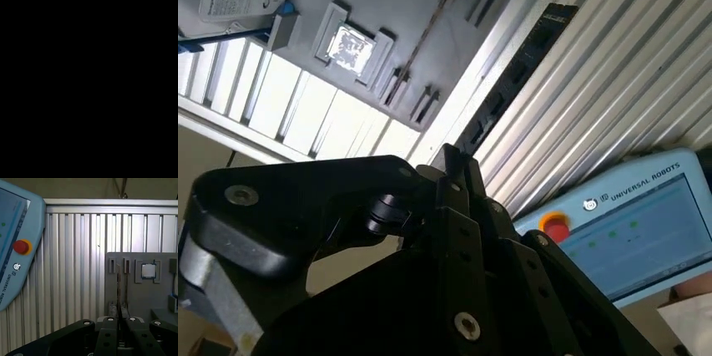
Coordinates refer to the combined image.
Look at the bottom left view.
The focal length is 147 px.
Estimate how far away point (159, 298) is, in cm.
37.3
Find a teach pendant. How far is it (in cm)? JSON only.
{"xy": [6, 241], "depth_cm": 34.1}
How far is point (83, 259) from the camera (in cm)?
37.5
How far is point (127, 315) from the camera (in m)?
0.13
